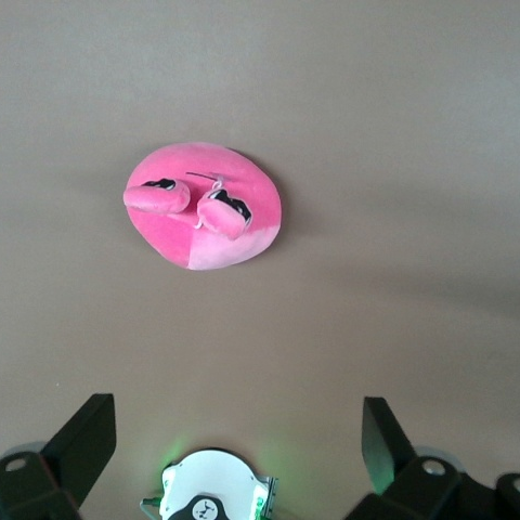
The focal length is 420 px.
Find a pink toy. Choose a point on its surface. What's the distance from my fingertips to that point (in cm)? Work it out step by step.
Where the fingertips would meet: at (238, 423), depth ≈ 16.4 cm
Pink toy: at (200, 203), depth ≈ 39.4 cm
Ahead = object depth − fingertip depth = 39.4 − 16.4 = 23.0 cm
Right of the fingertips ≈ -5.0 cm
Down from the fingertips ≈ -12.0 cm
Distance = √(ahead² + right² + down²) = √(23.0² + (-5.0)² + (-12.0)²) = 26.4 cm
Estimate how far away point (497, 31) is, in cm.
46.9
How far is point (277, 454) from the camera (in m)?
0.687
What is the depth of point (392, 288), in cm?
57.7
